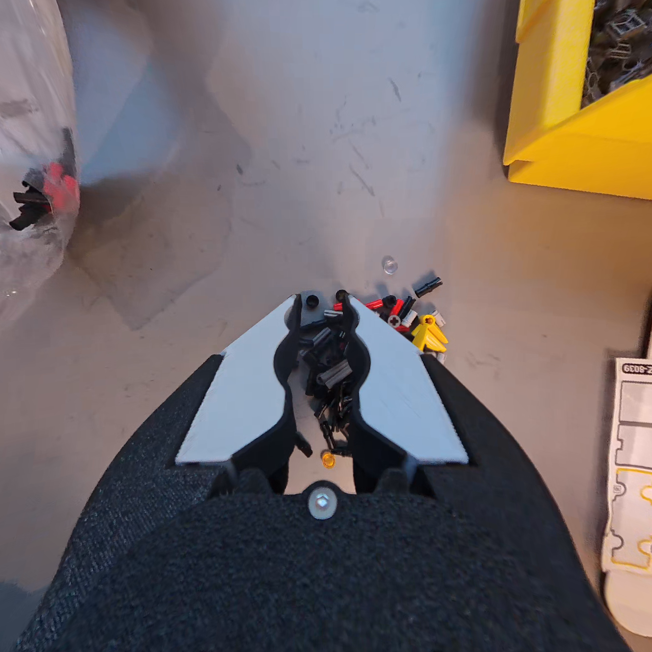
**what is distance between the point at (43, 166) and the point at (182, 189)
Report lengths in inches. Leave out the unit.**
2.3

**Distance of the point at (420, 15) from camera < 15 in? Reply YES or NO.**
YES.

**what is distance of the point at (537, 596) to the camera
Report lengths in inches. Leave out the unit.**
1.6

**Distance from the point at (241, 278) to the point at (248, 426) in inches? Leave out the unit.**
4.4

